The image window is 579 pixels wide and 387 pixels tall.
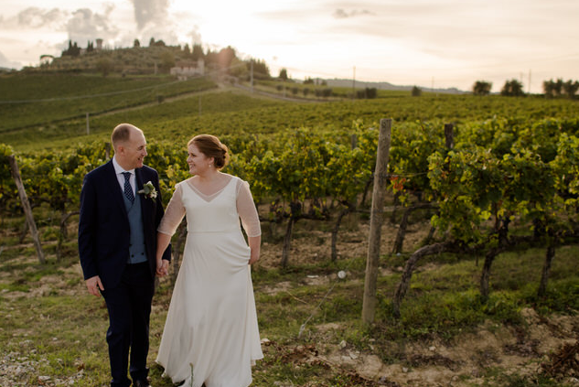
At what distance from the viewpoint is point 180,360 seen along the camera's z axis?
14.0ft

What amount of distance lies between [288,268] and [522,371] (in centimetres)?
471

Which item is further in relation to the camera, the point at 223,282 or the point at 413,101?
the point at 413,101

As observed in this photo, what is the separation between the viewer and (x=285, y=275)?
8712 mm

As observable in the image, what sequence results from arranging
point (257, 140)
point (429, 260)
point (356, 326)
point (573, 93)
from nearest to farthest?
1. point (356, 326)
2. point (429, 260)
3. point (257, 140)
4. point (573, 93)

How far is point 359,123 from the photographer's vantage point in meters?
14.9

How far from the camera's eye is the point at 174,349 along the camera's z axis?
4.27m

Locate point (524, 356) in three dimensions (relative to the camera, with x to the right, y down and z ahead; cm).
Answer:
(276, 192, 556)

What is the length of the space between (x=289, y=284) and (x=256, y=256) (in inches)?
164

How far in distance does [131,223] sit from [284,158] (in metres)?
5.93

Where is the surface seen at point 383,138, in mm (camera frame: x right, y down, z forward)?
(1246, -732, 6143)

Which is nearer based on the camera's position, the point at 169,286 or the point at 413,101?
the point at 169,286

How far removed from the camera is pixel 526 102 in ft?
128

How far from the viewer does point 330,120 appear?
3208 cm

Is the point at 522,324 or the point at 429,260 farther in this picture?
the point at 429,260

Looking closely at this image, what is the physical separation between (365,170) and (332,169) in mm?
1050

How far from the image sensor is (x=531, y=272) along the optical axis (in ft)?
27.5

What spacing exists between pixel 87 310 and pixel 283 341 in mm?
3343

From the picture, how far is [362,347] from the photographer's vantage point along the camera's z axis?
5.65 m

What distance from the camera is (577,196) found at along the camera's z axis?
8.61 m

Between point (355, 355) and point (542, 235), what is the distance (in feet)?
13.2

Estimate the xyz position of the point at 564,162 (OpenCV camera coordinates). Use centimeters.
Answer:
(419, -48, 721)

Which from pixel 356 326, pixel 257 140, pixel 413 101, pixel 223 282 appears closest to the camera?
pixel 223 282
